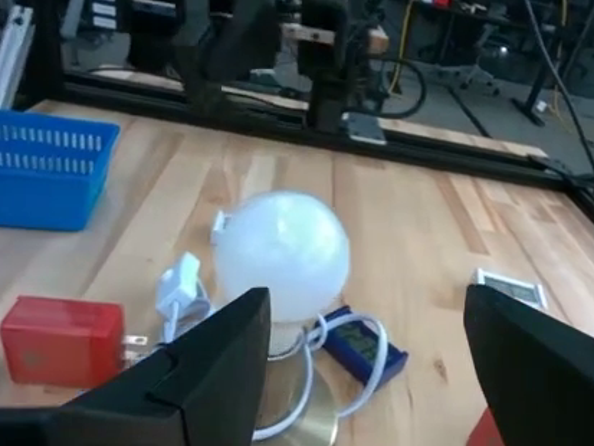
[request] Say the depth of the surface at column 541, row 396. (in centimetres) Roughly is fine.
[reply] 7 centimetres
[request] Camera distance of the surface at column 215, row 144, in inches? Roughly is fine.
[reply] 23 inches
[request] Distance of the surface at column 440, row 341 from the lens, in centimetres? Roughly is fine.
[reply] 36 centimetres
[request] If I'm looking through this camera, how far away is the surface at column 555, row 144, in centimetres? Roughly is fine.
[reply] 327 centimetres
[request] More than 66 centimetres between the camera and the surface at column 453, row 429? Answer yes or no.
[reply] No
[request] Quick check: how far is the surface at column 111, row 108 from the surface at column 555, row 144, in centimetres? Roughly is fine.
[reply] 341 centimetres
